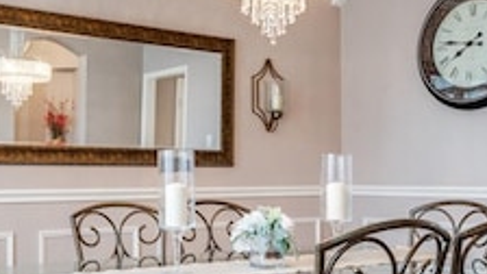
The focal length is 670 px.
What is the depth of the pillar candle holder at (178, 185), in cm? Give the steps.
Opposite edges: (176, 148), (176, 233)
Real size ≈ 27.7 cm
Size in the image = 233 - 148 = 85 px
Distance from the camera = focal length × real size / size in the image = 670 × 27.7 / 85 = 218.3 cm
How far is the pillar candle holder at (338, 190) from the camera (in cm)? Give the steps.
Opposite edges: (336, 153), (336, 226)
Real size ≈ 26.7 cm
Size in the image = 226 - 153 = 73 px
Distance from the camera = focal length × real size / size in the image = 670 × 26.7 / 73 = 245.1 cm
